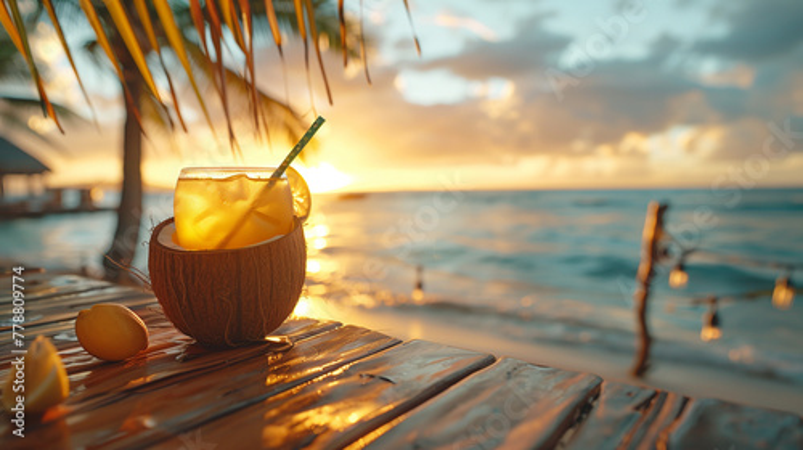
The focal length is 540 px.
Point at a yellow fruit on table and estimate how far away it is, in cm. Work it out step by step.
Position in the image: (111, 331)
Edge pixels: (76, 323), (146, 341)
Size in the image = √((146 − 76)² + (341 − 323)²) = 72 px
True size ≈ 5.7 cm
Distance from the camera = focal length × true size ÷ size in the image = 540 × 5.7 ÷ 72 = 42.8 cm
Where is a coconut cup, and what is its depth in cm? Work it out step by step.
Position in the image: (227, 286)
Edge pixels: (151, 285), (302, 286)
Size in the image = √((302 − 151)² + (286 − 285)²) = 151 px
True size ≈ 12.5 cm
Distance from the camera = focal length × true size ÷ size in the image = 540 × 12.5 ÷ 151 = 44.7 cm
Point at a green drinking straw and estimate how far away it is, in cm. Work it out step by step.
Position in the image: (275, 177)
Edge pixels: (219, 248), (322, 118)
Size in the image = √((322 − 219)² + (248 − 118)²) = 166 px
True size ≈ 14.5 cm
Distance from the camera = focal length × true size ÷ size in the image = 540 × 14.5 ÷ 166 = 47.2 cm
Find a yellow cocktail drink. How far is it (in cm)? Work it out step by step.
Position in the image: (230, 208)
Edge pixels: (174, 211), (291, 203)
Size in the image = √((291 − 174)² + (211 − 203)²) = 117 px
True size ≈ 10.0 cm
Distance from the camera = focal length × true size ÷ size in the image = 540 × 10.0 ÷ 117 = 46.2 cm
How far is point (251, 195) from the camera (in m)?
0.464
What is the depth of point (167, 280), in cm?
45.0
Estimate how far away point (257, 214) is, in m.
0.468
